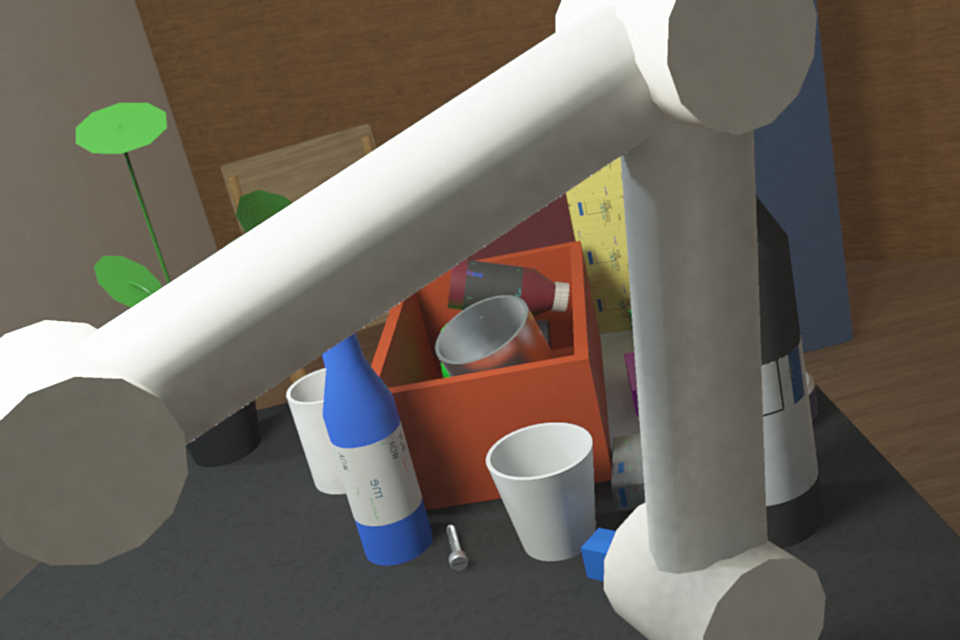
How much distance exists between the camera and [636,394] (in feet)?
3.547

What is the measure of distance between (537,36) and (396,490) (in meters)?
3.093

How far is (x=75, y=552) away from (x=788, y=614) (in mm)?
374

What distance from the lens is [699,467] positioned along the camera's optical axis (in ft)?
1.951

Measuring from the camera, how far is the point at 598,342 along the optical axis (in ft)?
3.930

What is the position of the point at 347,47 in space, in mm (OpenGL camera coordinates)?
(-488, 1003, -4175)

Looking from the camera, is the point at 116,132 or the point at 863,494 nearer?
the point at 863,494

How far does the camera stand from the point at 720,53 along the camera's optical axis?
0.510 meters

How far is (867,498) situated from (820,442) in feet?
0.315

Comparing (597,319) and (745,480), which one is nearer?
(745,480)

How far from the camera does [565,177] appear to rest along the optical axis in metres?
0.529

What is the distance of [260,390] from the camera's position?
0.522 m

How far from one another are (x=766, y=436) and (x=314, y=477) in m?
0.467

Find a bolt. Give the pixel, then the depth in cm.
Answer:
(457, 555), 92.0 cm

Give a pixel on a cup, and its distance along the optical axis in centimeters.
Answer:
(552, 499), 87.6 centimeters

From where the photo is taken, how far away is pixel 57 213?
420.0 cm

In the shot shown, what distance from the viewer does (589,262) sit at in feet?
4.103

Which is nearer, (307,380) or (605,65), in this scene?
(605,65)

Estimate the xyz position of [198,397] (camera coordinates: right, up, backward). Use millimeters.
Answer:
(-125, -34, -504)
